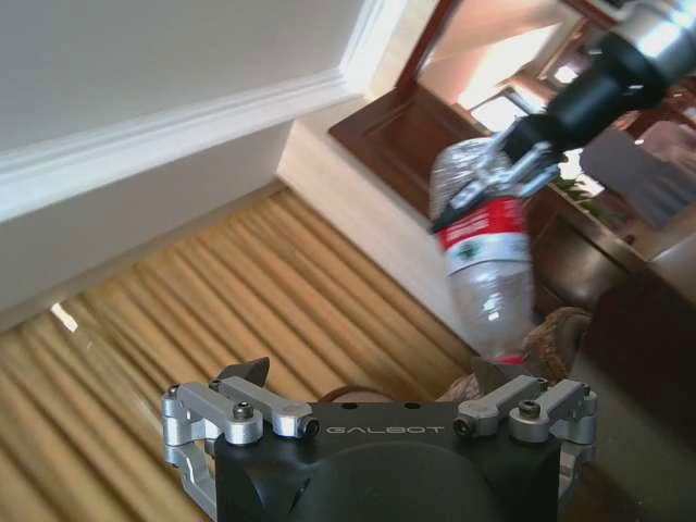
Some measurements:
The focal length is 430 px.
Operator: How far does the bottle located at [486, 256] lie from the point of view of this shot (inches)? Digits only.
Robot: 13.2
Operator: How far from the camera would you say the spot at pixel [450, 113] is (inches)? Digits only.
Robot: 102.6
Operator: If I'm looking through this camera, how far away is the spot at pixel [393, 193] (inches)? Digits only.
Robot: 89.9
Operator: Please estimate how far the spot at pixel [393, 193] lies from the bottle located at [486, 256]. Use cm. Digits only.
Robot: 198.8
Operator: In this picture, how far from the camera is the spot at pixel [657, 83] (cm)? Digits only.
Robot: 30.0
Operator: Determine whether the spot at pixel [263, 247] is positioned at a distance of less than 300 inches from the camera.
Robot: yep
